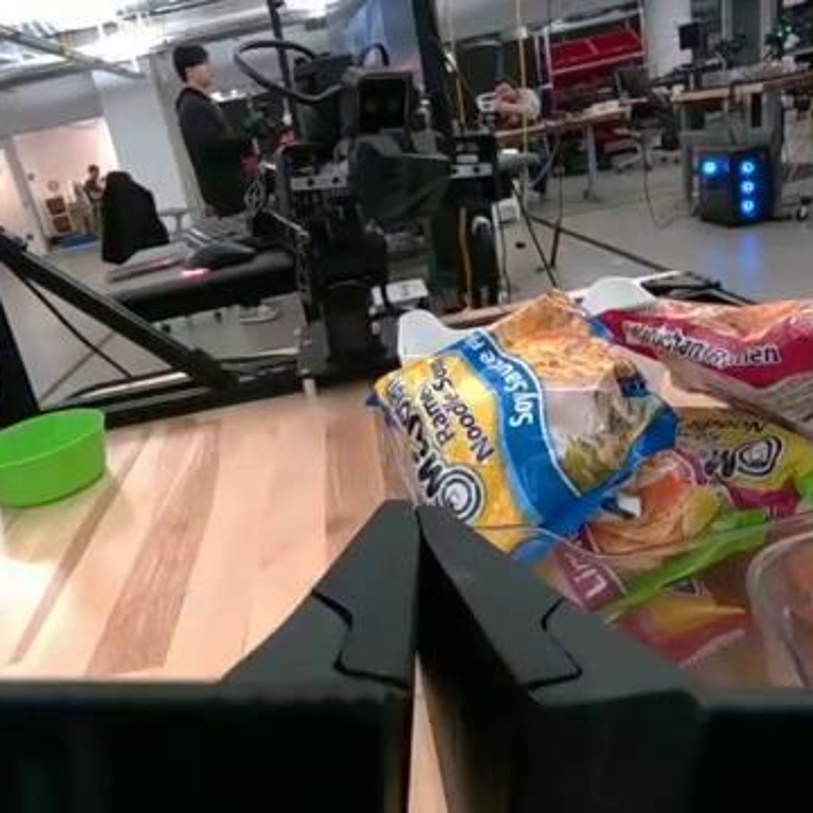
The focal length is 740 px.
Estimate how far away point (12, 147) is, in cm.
479.1
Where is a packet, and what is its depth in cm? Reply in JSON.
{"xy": [525, 416], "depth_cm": 28.1}
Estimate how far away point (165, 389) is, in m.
0.82
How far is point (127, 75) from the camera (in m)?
4.54
